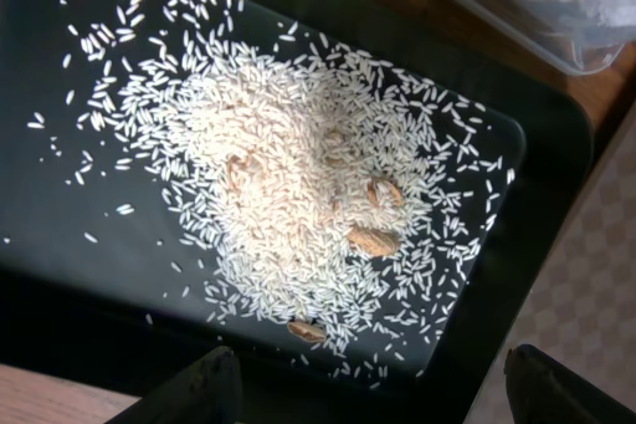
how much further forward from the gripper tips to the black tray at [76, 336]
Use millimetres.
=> 72 mm
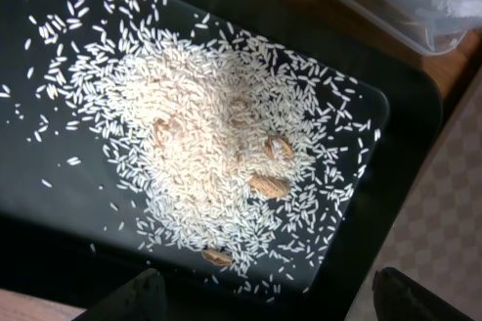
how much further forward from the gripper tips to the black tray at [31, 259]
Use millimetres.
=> 72 mm
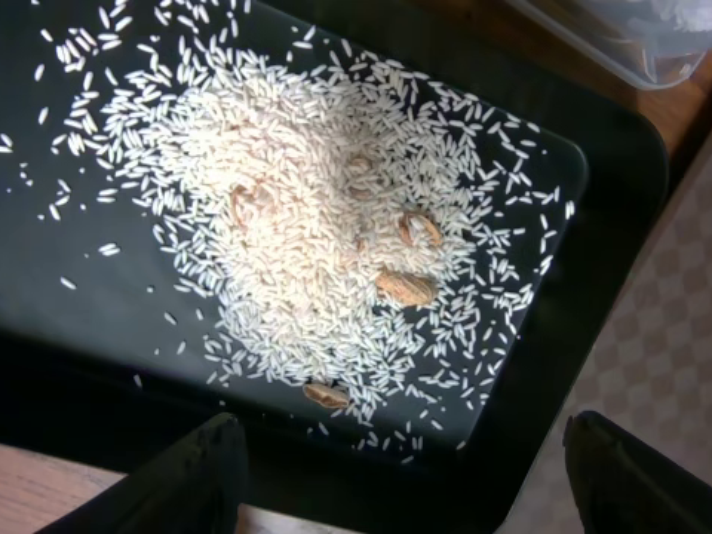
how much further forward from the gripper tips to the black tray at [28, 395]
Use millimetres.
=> 71 mm
